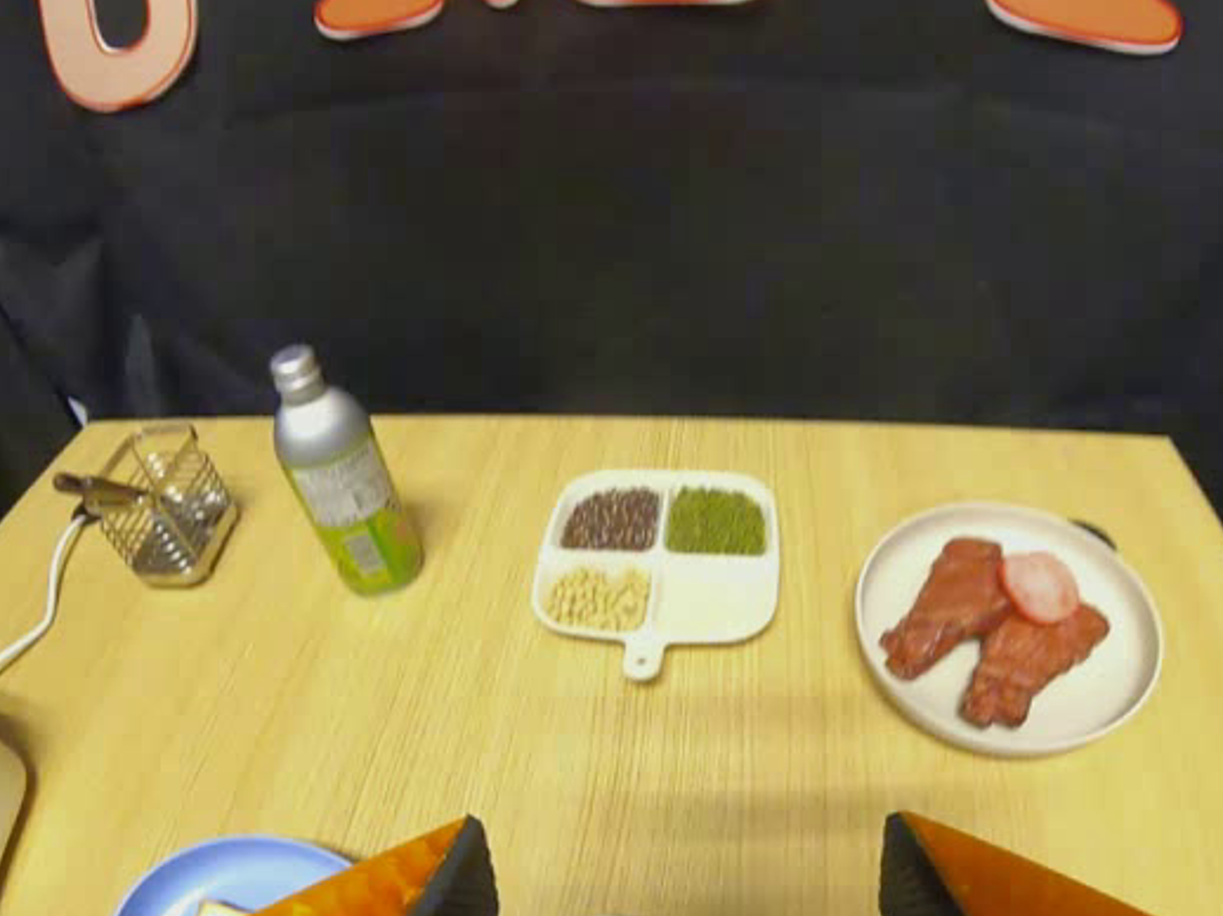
Prompt: Hooking the white plate at (x=1122, y=676) and towing it rightward across the picture would take it which way, toward the centre or away from the centre?
Response: away from the centre

Prompt: If you covered the half of the photo that doesn't show the part of the blue plate at (x=213, y=886), which half would stay visible, left or right?
Response: left

